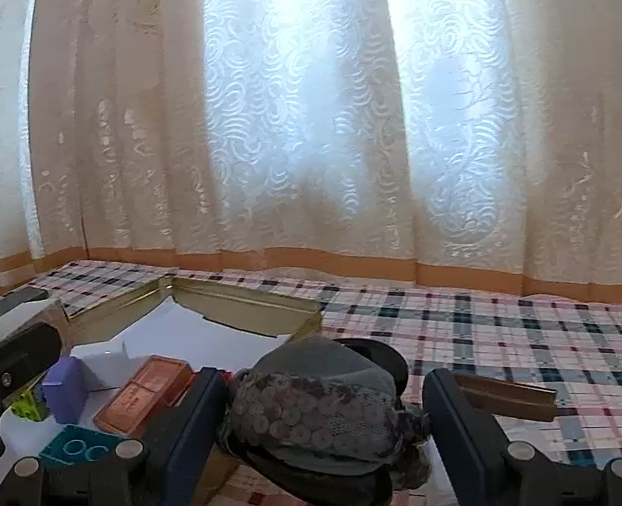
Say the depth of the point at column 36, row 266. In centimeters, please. 64.2
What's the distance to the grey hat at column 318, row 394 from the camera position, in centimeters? 8.6
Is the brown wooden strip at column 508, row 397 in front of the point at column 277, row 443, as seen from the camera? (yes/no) No.
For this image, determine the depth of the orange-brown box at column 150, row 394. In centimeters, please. 22.0
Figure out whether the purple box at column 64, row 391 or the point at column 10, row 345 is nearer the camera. point at column 10, row 345
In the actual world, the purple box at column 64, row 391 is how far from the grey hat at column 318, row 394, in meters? 0.226
